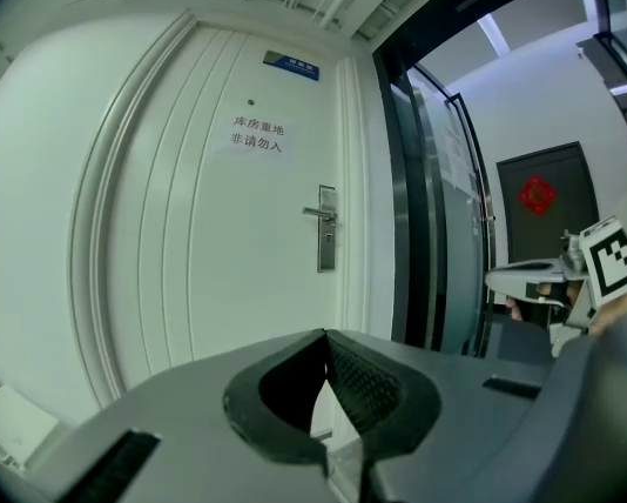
depth to point column 449, row 92: 100.3 centimeters
depth to the paper notice @ column 260, row 136: 57.6 centimeters
depth to point column 236, row 322: 53.2 centimeters
depth to point column 338, row 269: 68.8 centimeters
depth to point column 215, row 198: 51.8 centimeters
depth to point column 240, row 114: 54.3 centimeters
range to point column 467, row 181: 89.6 centimeters
